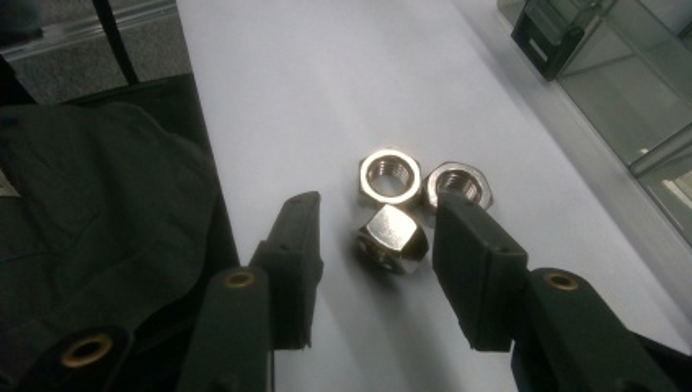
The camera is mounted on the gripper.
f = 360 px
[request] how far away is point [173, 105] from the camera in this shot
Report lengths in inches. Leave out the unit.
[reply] 10.7
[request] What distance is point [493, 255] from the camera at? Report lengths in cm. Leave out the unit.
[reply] 6.8
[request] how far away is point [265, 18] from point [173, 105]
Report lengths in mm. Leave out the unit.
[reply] 146
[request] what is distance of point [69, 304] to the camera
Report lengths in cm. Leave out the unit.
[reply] 16.9
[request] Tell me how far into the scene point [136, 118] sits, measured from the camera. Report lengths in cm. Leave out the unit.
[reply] 23.2
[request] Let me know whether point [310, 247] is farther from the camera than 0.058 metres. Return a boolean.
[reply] true
